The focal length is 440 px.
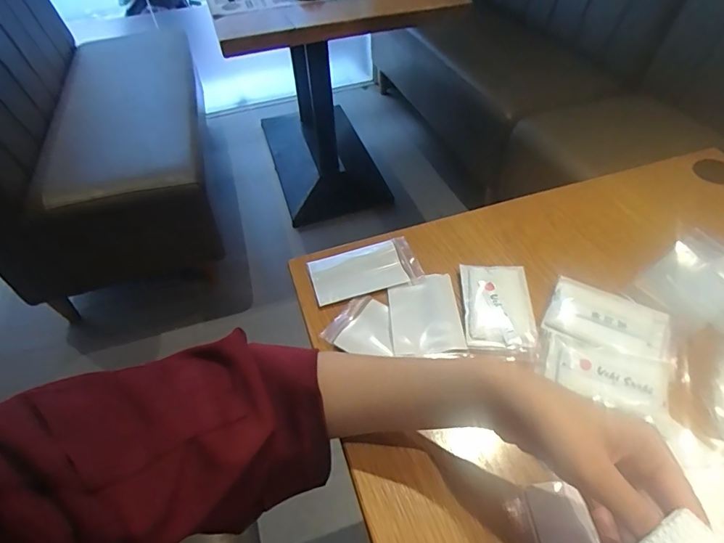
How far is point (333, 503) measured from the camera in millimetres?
1011

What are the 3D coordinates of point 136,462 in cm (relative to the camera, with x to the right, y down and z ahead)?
(-13.4, 11.3, 26.1)

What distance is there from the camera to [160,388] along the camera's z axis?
11.93 inches

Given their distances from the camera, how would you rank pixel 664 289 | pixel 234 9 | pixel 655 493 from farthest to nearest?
pixel 234 9 > pixel 664 289 > pixel 655 493

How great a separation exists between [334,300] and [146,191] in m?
0.968

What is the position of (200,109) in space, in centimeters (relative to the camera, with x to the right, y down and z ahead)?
(-84.3, -84.3, 230.4)

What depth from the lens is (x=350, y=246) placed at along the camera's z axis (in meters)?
0.508

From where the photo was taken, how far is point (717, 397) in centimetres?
36.3

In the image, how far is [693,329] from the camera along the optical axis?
41.0 centimetres

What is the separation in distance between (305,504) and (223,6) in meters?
1.248

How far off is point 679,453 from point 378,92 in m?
2.410

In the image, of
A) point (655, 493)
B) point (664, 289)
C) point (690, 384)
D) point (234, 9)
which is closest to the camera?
point (655, 493)

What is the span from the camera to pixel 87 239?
1200 millimetres

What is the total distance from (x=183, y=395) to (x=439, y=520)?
205mm

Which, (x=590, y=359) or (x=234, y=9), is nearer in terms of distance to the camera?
(x=590, y=359)

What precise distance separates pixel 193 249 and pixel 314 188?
0.580 meters

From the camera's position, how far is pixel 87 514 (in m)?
0.224

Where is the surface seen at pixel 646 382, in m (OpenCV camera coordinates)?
(0.237, 0.092, 0.366)

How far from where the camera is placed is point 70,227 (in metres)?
1.179

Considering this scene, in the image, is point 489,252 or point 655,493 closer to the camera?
point 655,493

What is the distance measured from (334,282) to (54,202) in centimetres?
103.4

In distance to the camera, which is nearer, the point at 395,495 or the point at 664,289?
the point at 395,495

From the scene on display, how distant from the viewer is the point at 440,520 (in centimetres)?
32.2
